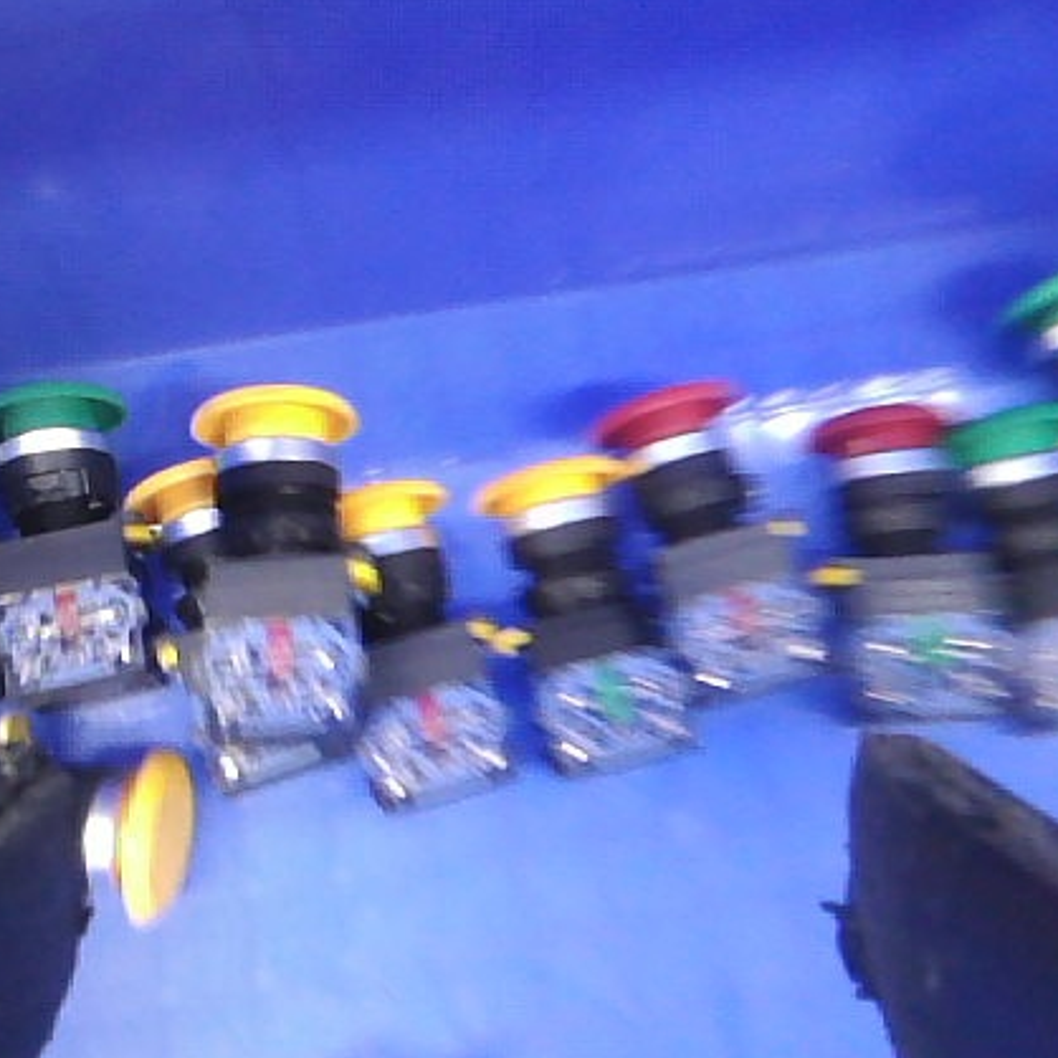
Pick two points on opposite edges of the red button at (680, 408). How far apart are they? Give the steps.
Actual span: about 3.6 cm
Edge pixels: (595, 436), (735, 391)
Span in the image = sqrt((735 - 595)^2 + (436 - 391)^2) = 147 px
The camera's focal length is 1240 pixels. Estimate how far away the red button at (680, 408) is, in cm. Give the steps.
Distance from the camera = focal length * actual span / span in the image = 1240 * 3.6 / 147 = 30.4 cm
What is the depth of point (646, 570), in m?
0.312
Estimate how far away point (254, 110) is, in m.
0.259
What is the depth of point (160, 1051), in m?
0.291
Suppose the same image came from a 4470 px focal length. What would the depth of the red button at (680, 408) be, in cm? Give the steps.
Distance from the camera = focal length * actual span / span in the image = 4470 * 3.6 / 147 = 109.5 cm
